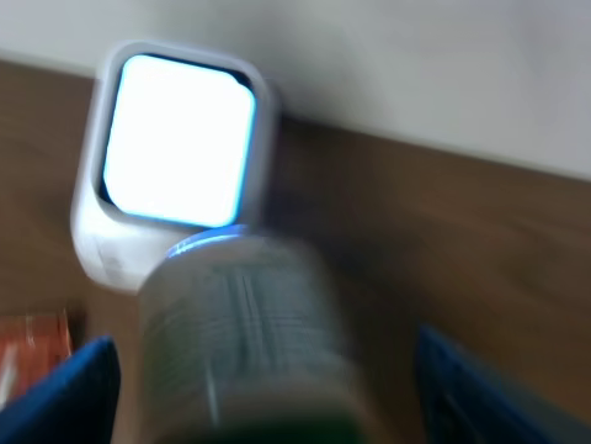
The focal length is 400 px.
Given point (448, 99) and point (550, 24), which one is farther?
point (550, 24)

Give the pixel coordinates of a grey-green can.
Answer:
(237, 333)

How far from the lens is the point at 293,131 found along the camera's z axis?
0.312 metres

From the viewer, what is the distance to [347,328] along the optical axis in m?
0.272

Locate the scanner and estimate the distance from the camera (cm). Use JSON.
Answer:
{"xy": [176, 136], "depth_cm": 19.9}

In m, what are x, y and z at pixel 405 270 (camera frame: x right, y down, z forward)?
(0.079, 0.035, 0.297)

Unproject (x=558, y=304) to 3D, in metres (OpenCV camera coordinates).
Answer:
(0.197, 0.062, 0.319)

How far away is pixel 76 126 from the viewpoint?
26.9 centimetres

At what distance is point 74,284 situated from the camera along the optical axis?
0.236 metres

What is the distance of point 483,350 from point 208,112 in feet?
0.802

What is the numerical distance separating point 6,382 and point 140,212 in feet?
0.392

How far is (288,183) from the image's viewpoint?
11.69 inches

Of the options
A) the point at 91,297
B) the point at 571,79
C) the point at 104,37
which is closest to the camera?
the point at 91,297

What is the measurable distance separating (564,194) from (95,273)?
372 millimetres

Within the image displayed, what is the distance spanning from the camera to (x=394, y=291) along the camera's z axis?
29.0 centimetres

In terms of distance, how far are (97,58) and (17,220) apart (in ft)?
0.438

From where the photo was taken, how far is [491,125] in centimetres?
35.2

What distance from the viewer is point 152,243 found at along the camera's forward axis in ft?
0.643

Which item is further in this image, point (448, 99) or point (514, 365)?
point (448, 99)
